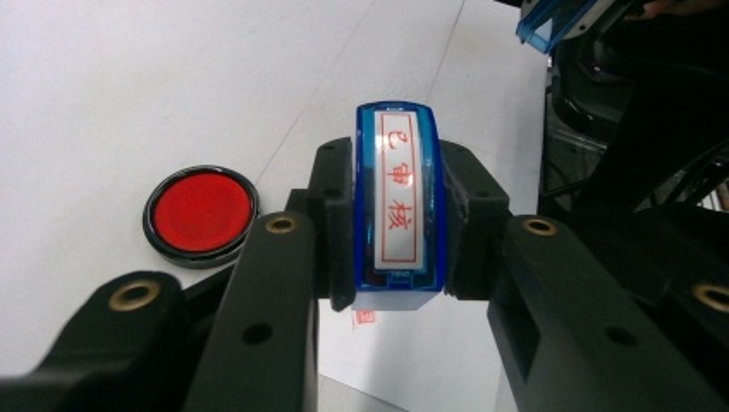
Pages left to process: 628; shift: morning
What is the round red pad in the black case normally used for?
Inking stamps
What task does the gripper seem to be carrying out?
Stamping a sheet of paper
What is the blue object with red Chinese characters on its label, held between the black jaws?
It is a stamp with a blue casing.
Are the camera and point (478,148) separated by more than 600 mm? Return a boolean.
false
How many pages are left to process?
628 pages
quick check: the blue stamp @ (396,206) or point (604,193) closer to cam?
the blue stamp @ (396,206)
